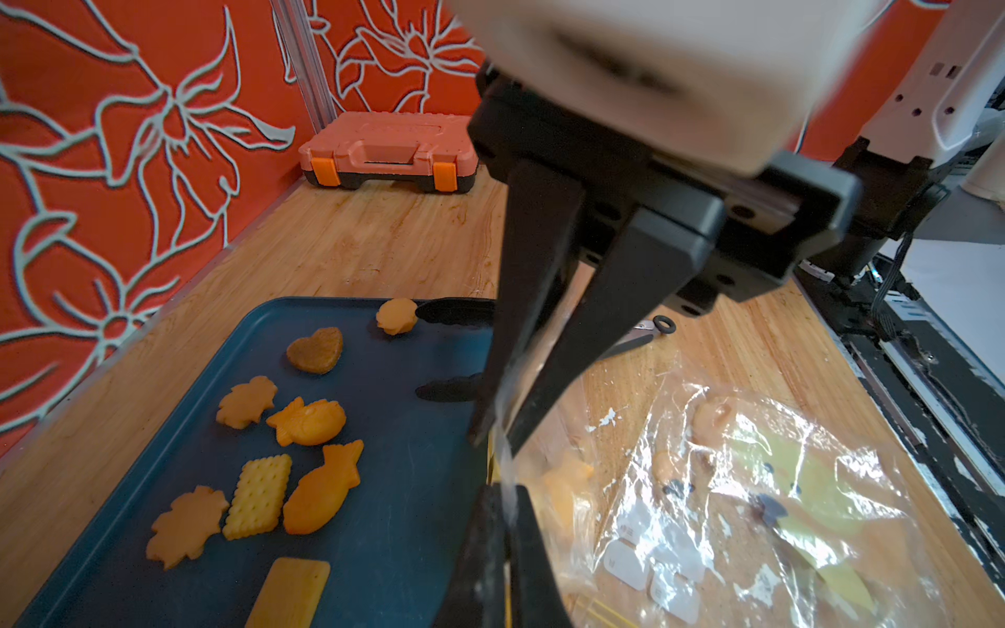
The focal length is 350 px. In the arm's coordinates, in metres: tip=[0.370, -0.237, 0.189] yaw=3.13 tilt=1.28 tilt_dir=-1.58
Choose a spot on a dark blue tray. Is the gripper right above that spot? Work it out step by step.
Dark blue tray: pixel (389, 544)
Going straight down, the gripper lands at: (509, 502)
Offset right in the picture: about -0.085 m
Offset up in the picture: about 0.032 m (measured in the arm's xy plane; from this camera angle, the point appears below the landing spot)
Picture right, in the arm's axes = (cos(yaw), sin(yaw)) = (cos(3.13), sin(3.13)) = (-1.000, 0.012)
Picture up, in the arm's axes = (-sin(yaw), cos(yaw)) = (-0.012, -1.000)
Move = offset right * picture right + offset up * picture up = -0.085 * (-1.000, 0.012) + 0.032 * (-0.012, -1.000) = (0.085, -0.033) m
Target = tip + move = (0.370, -0.237) + (0.085, -0.033) = (0.455, -0.270) m
Length of the move = sqrt(0.085^2 + (-0.033)^2) = 0.091 m
Lined up (within 0.02 m)? 0.091 >= 0.02, so no
